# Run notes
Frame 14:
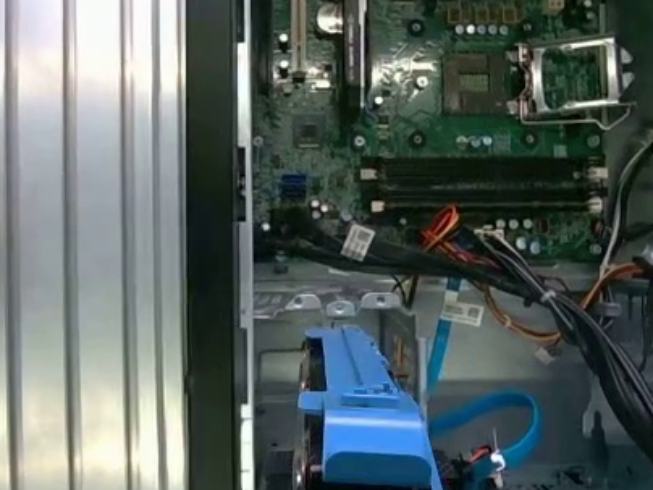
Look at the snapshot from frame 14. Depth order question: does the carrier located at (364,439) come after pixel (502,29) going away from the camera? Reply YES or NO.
NO.
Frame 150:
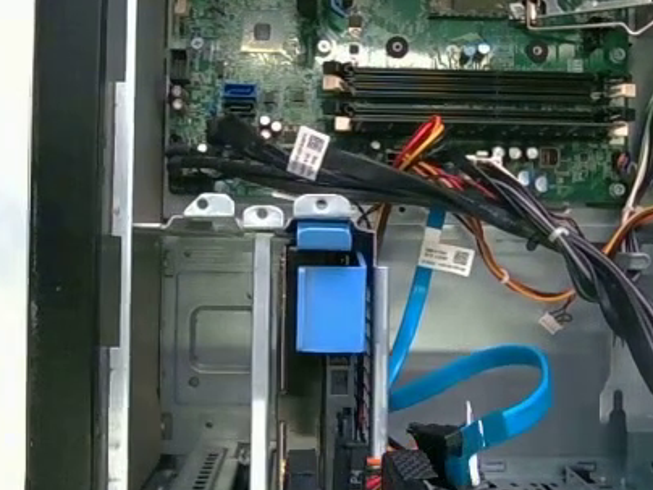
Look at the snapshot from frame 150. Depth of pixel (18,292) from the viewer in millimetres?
Approx. 350 mm.
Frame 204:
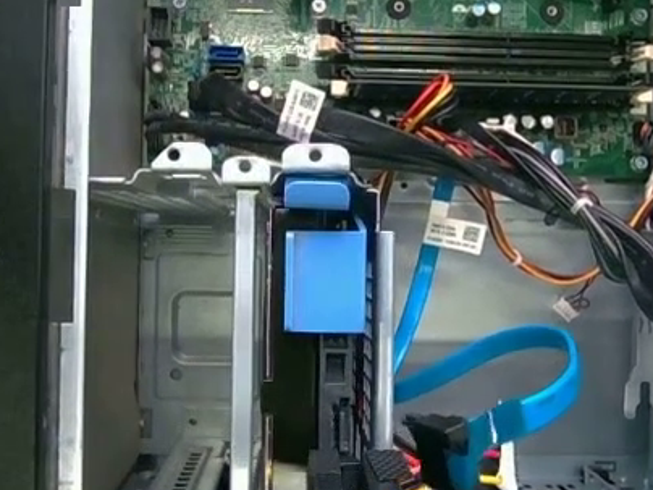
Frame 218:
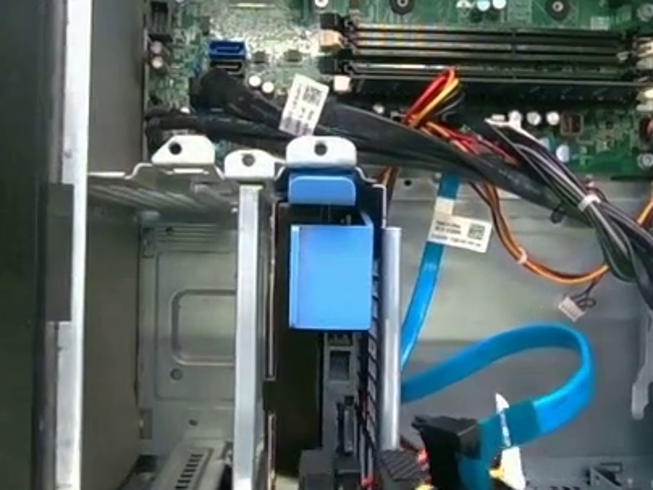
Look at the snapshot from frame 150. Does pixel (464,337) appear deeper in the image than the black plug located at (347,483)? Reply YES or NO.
YES.
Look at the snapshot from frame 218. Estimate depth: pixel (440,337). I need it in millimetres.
Approx. 322 mm.
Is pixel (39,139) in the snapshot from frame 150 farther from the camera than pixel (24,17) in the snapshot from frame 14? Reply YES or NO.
NO.
